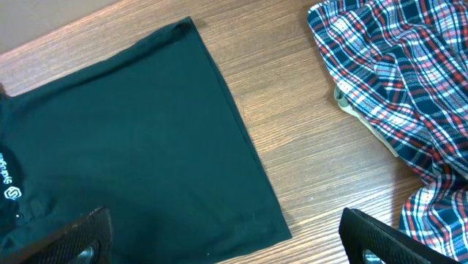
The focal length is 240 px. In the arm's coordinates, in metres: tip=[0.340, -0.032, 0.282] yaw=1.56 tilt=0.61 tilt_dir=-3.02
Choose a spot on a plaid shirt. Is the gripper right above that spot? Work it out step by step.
Plaid shirt: pixel (392, 42)
Where the gripper would land: (248, 185)
Gap right in the image ≈ 0.223 m
Gap up in the image ≈ 0.218 m
Image right, in the arm's axes = (cos(yaw), sin(yaw)) = (cos(1.56), sin(1.56)) = (0.011, 1.000)
Image up, in the arm's axes = (-sin(yaw), cos(yaw)) = (-1.000, 0.011)
Move = gap right · image right + gap up · image up = 0.223 · (0.011, 1.000) + 0.218 · (-1.000, 0.011) = (-0.216, 0.225) m
Goal = tip + move = (0.340, -0.032) + (-0.216, 0.225) = (0.124, 0.193) m
Length of the move = √((-0.216)² + 0.225²) = 0.312 m
Lined up (within 0.02 m)? 0.312 ≥ 0.02, so no
